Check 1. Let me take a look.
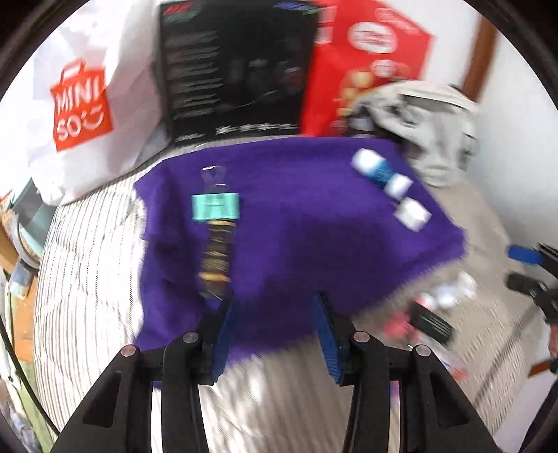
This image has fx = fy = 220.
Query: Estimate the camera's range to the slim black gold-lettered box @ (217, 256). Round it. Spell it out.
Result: seven inches
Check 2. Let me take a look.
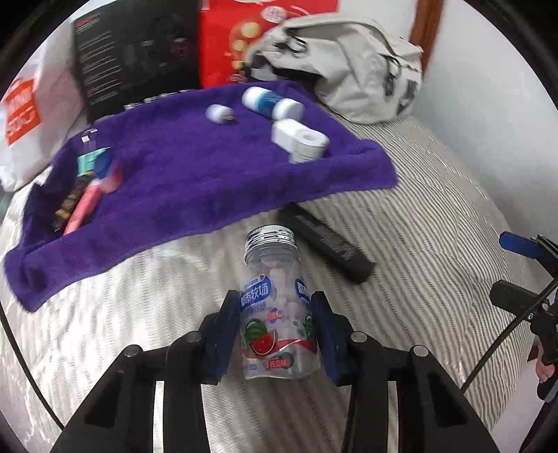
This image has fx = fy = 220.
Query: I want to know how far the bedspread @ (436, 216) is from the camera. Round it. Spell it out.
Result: seven inches
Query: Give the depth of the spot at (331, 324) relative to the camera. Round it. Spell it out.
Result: three inches
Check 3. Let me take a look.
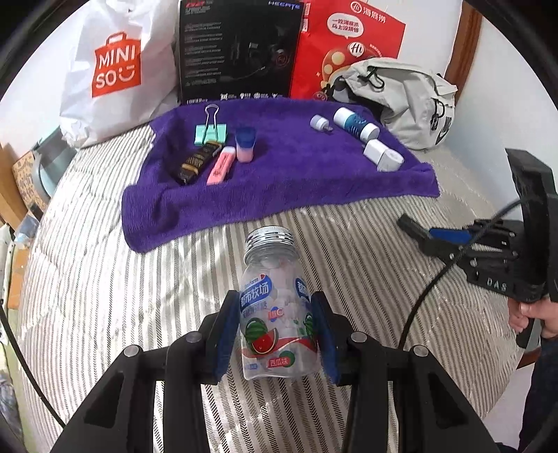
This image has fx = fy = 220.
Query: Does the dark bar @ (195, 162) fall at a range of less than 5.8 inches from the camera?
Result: no
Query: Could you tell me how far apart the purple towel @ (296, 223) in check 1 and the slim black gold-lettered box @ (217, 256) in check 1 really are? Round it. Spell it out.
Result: three inches
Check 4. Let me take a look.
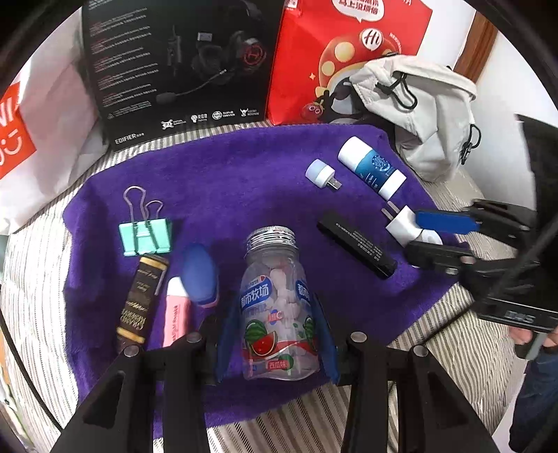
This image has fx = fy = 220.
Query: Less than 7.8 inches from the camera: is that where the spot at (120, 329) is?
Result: yes
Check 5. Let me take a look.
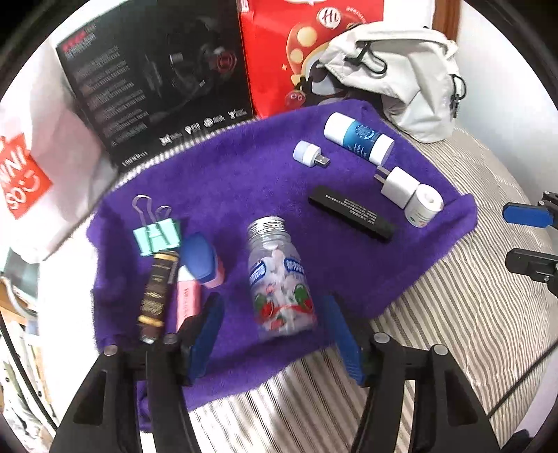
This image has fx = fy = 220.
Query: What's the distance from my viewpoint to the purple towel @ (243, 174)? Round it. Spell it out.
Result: eight inches
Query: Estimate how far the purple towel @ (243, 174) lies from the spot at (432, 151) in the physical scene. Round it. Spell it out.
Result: eleven inches
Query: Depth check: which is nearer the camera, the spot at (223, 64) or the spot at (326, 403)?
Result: the spot at (326, 403)
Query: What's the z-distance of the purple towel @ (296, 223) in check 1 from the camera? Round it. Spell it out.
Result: nine inches
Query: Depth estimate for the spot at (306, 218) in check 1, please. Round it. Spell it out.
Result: nine inches
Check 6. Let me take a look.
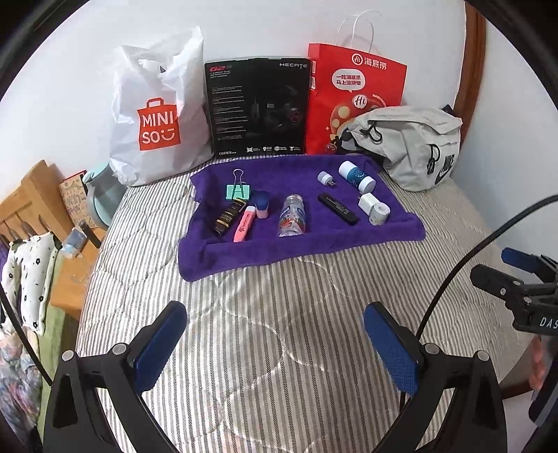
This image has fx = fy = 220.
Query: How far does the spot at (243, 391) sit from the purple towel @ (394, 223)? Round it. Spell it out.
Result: twelve inches
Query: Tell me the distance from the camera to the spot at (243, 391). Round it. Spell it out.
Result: eight inches
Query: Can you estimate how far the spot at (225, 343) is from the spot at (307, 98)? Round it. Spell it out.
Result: eighteen inches
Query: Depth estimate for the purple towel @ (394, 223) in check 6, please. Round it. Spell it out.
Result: twelve inches
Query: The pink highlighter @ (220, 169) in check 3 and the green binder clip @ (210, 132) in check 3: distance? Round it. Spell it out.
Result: three inches
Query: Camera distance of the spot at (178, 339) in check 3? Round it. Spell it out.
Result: three inches
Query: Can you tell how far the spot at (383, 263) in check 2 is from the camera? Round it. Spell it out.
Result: six inches
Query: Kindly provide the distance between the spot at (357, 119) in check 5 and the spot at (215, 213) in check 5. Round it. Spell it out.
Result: eight inches
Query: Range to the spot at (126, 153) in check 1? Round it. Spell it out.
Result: eight inches
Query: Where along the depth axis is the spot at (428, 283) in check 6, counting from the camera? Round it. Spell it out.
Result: eleven inches
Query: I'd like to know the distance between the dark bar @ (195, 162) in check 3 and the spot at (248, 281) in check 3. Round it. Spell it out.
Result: seven inches
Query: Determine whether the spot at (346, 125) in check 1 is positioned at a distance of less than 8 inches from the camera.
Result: no
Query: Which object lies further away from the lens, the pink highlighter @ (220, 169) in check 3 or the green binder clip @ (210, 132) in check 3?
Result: the green binder clip
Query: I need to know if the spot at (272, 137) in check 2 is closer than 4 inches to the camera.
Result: no
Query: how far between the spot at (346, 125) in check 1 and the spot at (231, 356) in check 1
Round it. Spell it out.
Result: fourteen inches
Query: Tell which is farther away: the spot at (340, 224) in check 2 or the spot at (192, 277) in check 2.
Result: the spot at (340, 224) in check 2
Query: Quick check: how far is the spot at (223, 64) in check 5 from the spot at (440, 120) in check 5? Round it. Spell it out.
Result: eleven inches
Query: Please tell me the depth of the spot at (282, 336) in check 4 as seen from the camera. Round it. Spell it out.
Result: three inches
